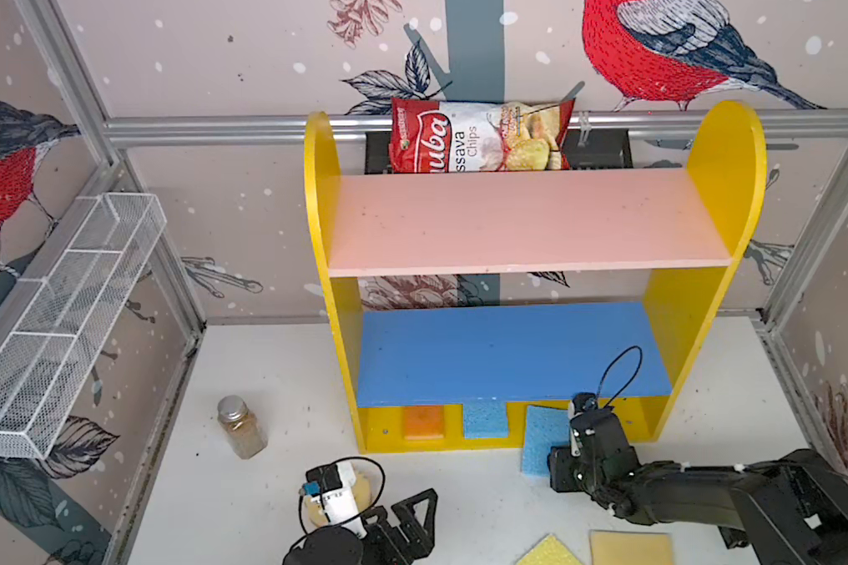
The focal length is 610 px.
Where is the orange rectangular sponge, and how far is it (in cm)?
(421, 424), 104.5 cm
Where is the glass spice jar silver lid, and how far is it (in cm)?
(246, 433), 98.3 cm
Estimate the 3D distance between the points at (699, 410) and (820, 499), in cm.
54.9
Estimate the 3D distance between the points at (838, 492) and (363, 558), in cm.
46.7
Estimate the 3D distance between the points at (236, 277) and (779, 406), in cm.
105.7
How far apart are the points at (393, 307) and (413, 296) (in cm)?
5.0
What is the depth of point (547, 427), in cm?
103.0
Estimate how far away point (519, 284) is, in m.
1.225
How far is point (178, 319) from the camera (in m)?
1.233
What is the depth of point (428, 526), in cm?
70.7
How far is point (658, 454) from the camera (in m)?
1.052
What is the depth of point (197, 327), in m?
1.259
